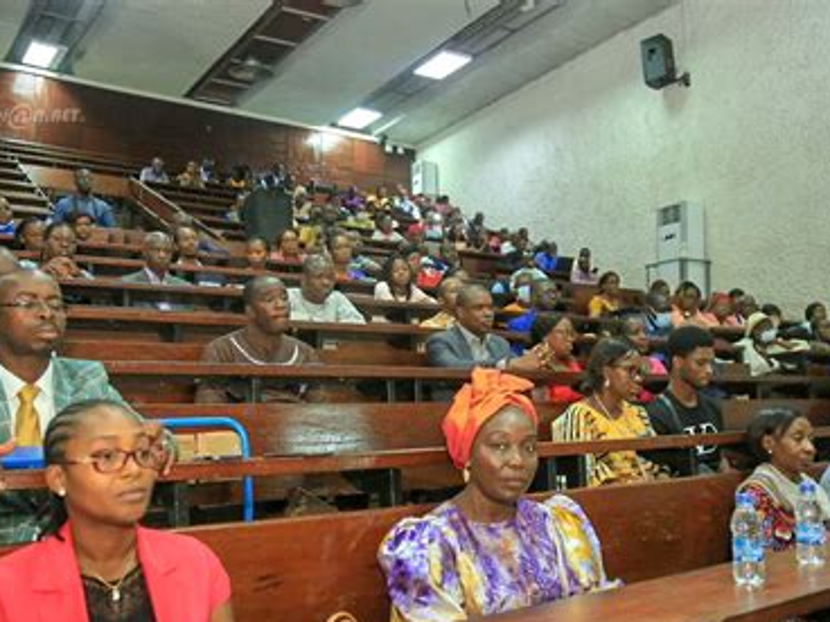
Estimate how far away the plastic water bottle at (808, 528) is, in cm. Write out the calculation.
Edges: (809, 478), (811, 567)
True size ~ 18.9 cm
Size in pixels = sqrt((811 - 809)**2 + (567 - 478)**2) = 89 px
Focal length ~ 800 px
Distance = focal length * true size / size in pixels = 800 * 18.9 / 89 = 169.9 cm
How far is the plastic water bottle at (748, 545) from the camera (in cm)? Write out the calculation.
Edges: (746, 490), (749, 588)
True size ~ 19.8 cm
Size in pixels = sqrt((749 - 746)**2 + (588 - 490)**2) = 98 px
Distance = focal length * true size / size in pixels = 800 * 19.8 / 98 = 161.6 cm
